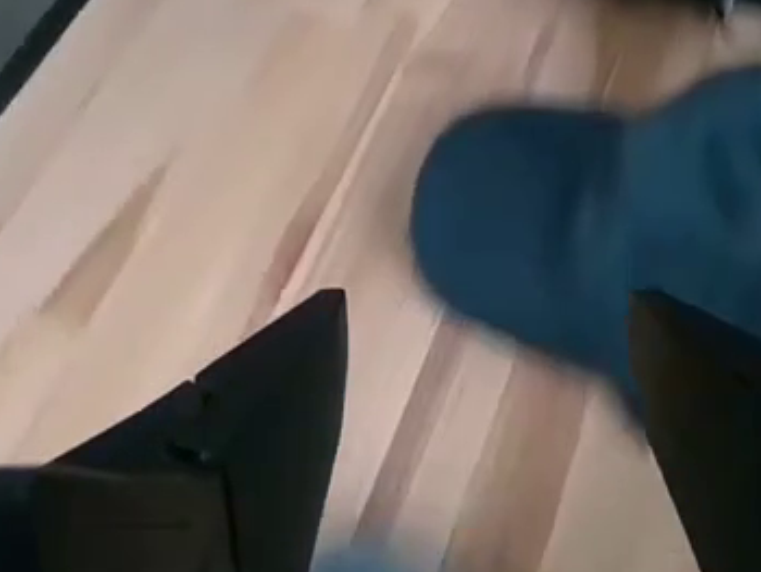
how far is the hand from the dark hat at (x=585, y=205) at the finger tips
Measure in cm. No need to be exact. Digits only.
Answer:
25
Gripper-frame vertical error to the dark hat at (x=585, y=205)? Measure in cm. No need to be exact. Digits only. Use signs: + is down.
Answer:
7
